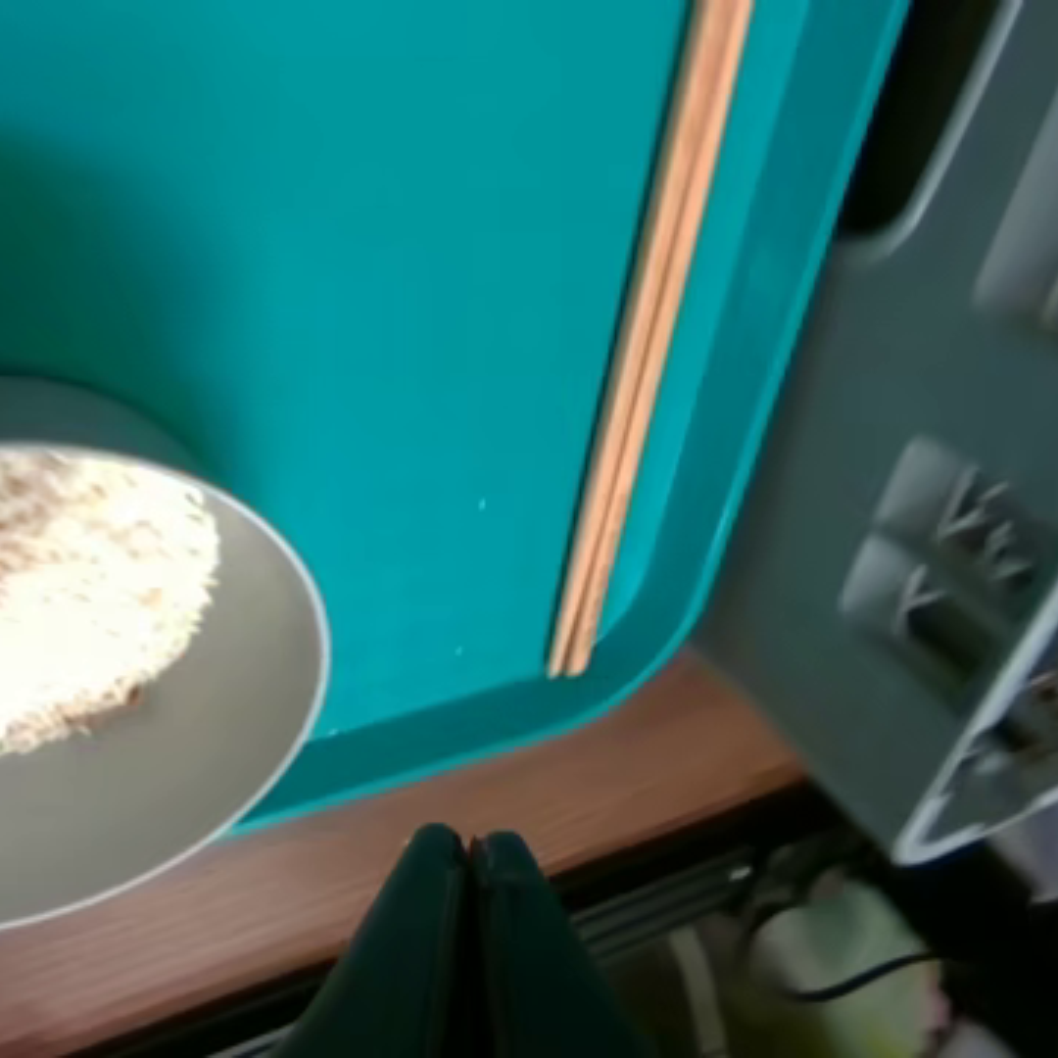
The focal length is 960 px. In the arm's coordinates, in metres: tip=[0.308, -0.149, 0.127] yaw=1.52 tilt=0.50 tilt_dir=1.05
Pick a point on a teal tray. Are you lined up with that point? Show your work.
Teal tray: pixel (263, 216)
Going straight down, the gripper lands at: (173, 321)
Offset right in the picture: about 0.020 m
Offset up in the picture: about 0.018 m
Picture right, in the arm's axes = (cos(yaw), sin(yaw)) = (cos(1.52), sin(1.52)) = (0.051, 0.999)
Picture up, in the arm's axes = (-sin(yaw), cos(yaw)) = (-0.999, 0.051)
Move = offset right * picture right + offset up * picture up = 0.020 * (0.051, 0.999) + 0.018 * (-0.999, 0.051) = (-0.017, 0.021) m
New position = tip + move = (0.308, -0.149) + (-0.017, 0.021) = (0.291, -0.128) m
Length of the move = sqrt((-0.017)^2 + 0.021^2) = 0.027 m
Lined up (within 0.02 m)? 0.027 >= 0.02, so no
